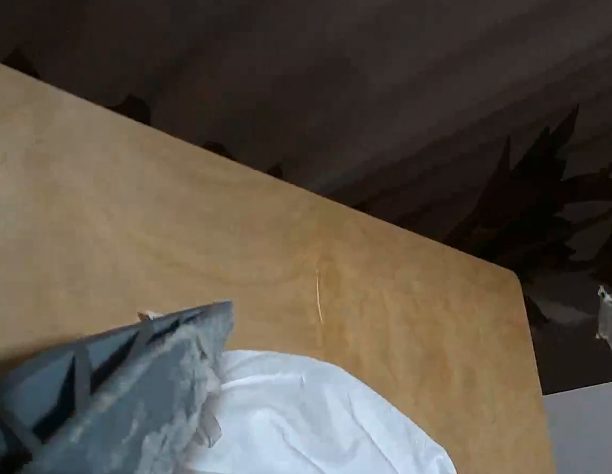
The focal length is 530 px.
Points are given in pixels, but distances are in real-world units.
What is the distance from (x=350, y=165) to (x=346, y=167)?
0.016 m

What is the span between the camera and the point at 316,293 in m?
0.376

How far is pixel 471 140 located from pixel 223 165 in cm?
101.8

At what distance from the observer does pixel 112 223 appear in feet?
0.940

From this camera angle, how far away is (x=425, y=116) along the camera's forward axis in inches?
45.24

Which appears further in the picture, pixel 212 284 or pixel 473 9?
pixel 473 9

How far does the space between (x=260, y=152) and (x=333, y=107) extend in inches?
10.27

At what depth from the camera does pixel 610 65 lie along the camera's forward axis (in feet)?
3.156

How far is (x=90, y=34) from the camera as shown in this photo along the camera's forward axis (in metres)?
0.959

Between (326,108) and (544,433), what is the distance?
805mm

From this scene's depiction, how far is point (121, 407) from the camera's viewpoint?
0.079 m

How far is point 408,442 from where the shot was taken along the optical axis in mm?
377

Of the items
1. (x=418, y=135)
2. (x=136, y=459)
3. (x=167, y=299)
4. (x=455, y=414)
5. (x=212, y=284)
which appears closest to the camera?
(x=136, y=459)

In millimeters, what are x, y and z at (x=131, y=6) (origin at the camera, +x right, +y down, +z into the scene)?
(-307, -385, 892)

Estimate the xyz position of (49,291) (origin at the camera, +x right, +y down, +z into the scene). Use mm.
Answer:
(-118, 25, 256)

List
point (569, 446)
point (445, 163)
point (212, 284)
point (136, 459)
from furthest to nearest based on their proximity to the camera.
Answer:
point (445, 163) > point (569, 446) > point (212, 284) > point (136, 459)

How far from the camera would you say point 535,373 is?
57.6 centimetres

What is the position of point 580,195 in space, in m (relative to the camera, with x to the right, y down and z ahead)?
(0.579, -0.078, 1.033)

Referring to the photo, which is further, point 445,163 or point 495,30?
point 445,163

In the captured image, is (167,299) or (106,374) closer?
(106,374)

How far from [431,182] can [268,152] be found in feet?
1.466

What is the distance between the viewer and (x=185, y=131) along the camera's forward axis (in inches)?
48.80

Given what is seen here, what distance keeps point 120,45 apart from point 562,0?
2.688ft
